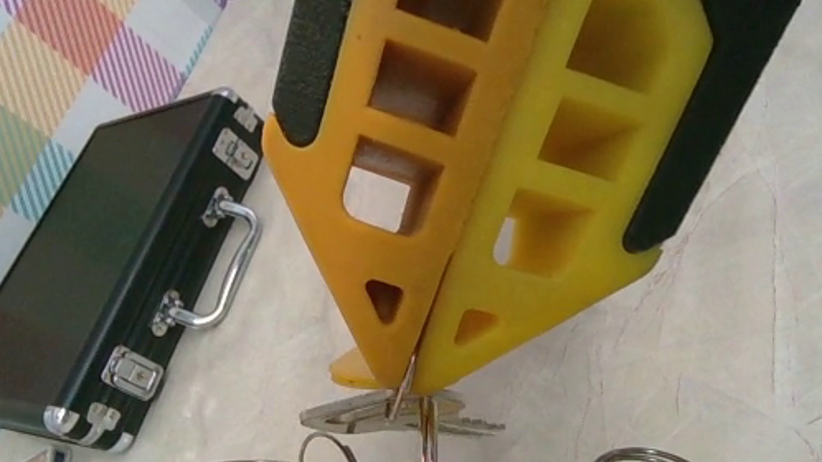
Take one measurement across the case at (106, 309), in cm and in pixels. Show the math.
Physical size ~ 29.7 cm
Endpoints: (31, 433), (237, 97)
Size in the image = sqrt((237 - 31)**2 + (433 - 97)**2) = 394 px
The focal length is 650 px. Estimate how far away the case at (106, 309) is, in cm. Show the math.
Distance = focal length * physical size / size in the image = 650 * 29.7 / 394 = 49.0 cm
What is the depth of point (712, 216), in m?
0.322
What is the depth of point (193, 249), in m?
0.504
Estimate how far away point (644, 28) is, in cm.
7.4
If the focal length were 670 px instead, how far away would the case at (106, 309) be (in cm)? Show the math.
Distance = focal length * physical size / size in the image = 670 * 29.7 / 394 = 50.5 cm
